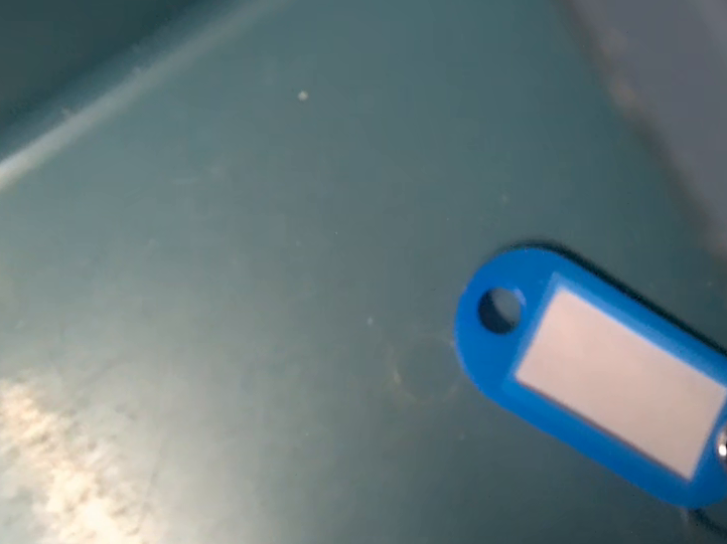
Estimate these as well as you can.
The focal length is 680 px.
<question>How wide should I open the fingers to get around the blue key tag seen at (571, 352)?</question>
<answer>22 millimetres</answer>
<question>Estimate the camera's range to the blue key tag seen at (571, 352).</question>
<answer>98 millimetres</answer>
